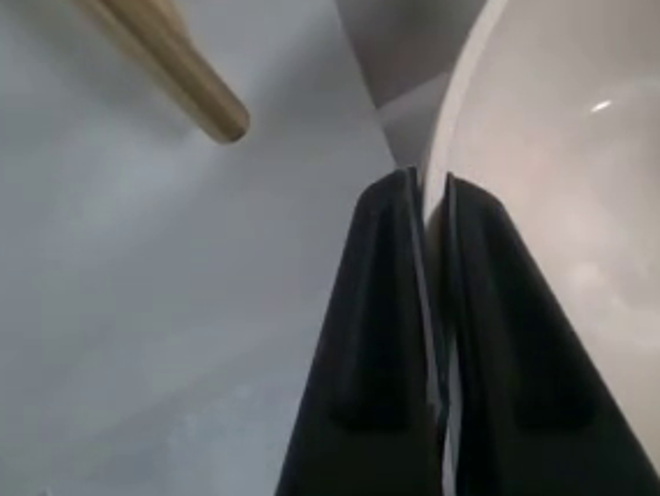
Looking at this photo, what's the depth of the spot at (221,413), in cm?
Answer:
75 cm
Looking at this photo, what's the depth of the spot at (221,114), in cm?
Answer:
19 cm
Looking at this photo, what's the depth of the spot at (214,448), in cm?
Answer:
74 cm
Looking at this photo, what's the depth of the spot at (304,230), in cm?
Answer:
39 cm
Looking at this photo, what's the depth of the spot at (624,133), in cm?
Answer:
16 cm
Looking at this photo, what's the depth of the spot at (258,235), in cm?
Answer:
37 cm
